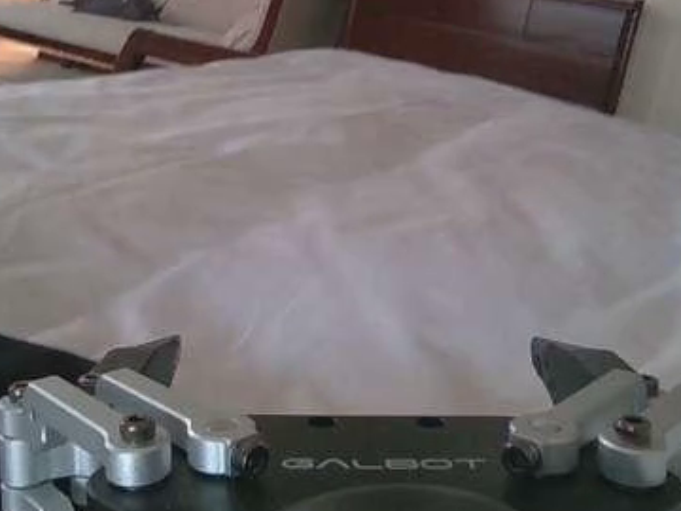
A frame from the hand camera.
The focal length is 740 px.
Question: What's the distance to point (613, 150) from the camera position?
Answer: Maybe 962 mm.

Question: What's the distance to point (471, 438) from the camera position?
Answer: Maybe 140 mm.

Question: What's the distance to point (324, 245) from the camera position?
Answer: Maybe 503 mm.

